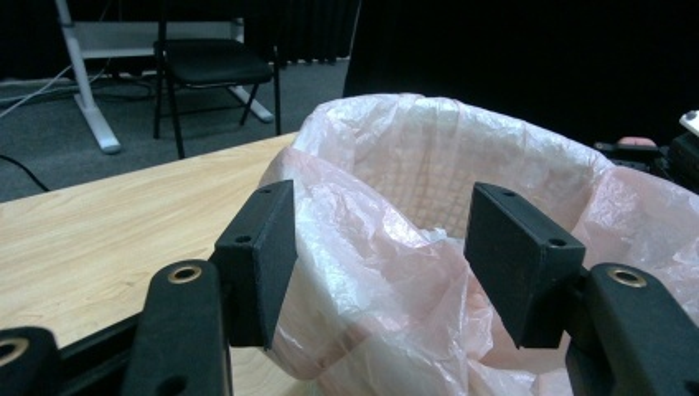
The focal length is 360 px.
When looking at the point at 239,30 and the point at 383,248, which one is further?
the point at 239,30

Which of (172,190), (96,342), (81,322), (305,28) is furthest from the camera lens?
(305,28)

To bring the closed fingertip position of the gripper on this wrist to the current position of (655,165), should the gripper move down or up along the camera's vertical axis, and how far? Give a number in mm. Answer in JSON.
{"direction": "up", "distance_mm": 38}

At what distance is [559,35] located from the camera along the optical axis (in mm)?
1157

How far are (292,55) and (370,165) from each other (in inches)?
99.50

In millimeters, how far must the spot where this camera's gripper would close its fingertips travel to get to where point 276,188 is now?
36

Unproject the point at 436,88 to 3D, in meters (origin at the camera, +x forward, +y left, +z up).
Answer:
(1.574, -0.380, 0.485)

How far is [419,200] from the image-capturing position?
30.3cm

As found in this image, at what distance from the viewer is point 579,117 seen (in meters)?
1.178

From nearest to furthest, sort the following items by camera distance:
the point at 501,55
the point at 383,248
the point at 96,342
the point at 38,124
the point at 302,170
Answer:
the point at 96,342 → the point at 383,248 → the point at 302,170 → the point at 501,55 → the point at 38,124

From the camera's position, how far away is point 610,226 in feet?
0.763

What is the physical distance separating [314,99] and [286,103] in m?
0.188

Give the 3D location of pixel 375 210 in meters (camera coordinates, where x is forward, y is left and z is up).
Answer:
(0.163, -0.011, -0.005)

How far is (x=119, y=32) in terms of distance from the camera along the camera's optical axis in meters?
1.595

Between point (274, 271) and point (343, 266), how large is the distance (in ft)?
0.168

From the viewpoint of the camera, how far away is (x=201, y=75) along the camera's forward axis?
1242 mm

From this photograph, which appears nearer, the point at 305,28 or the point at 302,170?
the point at 302,170

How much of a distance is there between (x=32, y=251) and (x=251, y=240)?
49.3cm

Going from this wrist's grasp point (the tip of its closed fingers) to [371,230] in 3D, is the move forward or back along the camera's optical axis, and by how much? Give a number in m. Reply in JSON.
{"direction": "forward", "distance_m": 0.040}

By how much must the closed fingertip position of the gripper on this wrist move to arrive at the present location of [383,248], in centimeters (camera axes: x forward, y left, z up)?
(3.1, -0.4, -1.3)

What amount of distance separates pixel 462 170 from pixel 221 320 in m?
0.269

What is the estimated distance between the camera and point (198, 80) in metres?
1.235

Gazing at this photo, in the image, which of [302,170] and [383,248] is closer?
[383,248]

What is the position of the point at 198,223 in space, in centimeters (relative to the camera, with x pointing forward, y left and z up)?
(49.4, 20.9, -3.5)

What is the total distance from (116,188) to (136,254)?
0.452 ft

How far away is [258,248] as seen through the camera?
0.071 meters

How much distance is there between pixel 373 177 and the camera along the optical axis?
0.282 meters
